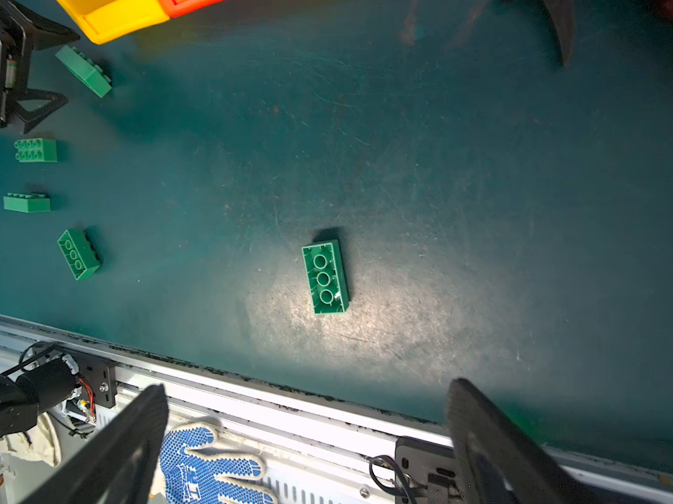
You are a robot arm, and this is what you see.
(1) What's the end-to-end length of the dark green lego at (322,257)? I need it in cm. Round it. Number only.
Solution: 6
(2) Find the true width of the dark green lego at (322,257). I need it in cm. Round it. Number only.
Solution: 4
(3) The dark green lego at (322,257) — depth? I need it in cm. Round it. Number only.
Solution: 29
